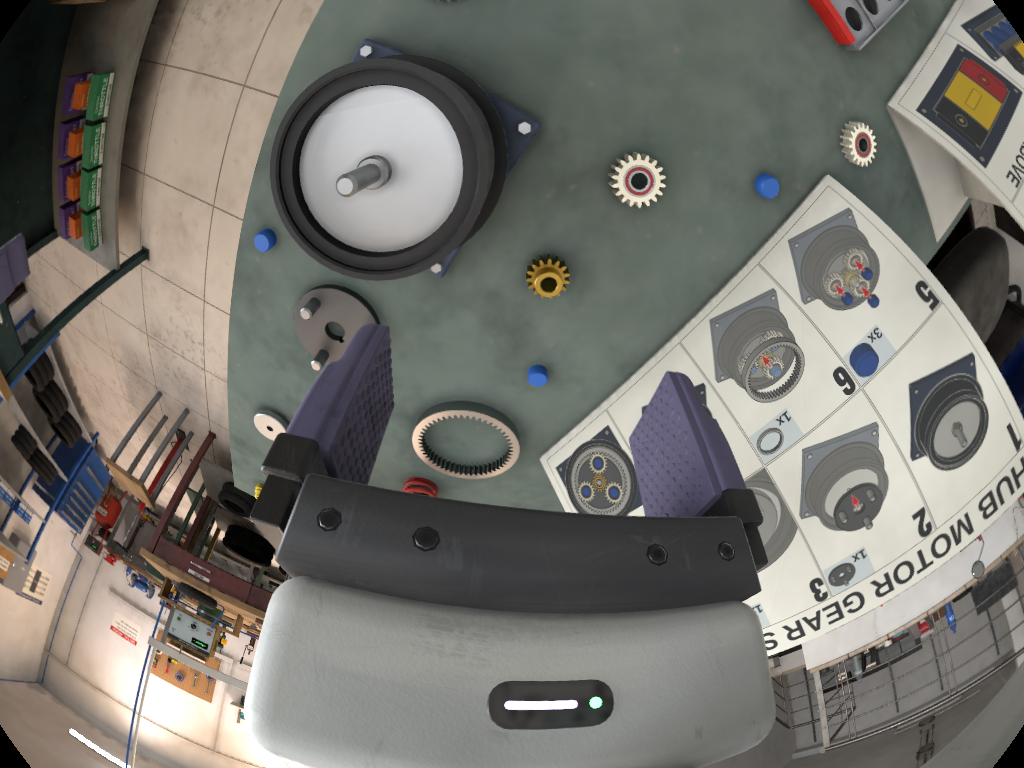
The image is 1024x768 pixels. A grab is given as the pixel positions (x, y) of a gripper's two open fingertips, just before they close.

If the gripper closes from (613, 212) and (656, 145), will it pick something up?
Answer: Yes

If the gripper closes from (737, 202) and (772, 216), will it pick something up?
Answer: No

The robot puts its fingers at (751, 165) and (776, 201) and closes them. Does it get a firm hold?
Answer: Yes

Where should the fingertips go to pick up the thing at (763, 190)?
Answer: [[757, 206], [771, 162]]

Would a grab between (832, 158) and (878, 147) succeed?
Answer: Yes

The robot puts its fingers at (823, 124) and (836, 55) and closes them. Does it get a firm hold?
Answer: No

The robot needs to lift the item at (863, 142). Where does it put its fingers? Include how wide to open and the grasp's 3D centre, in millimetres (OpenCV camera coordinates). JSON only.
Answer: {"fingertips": [[852, 174], [856, 110]], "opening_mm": 60, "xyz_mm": [290, -204, 166]}

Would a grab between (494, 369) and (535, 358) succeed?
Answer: No

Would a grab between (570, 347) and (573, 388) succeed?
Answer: No

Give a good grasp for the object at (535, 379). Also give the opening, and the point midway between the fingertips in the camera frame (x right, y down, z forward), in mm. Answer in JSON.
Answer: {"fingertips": [[516, 373], [560, 371]], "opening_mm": 41, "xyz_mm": [25, -11, 345]}

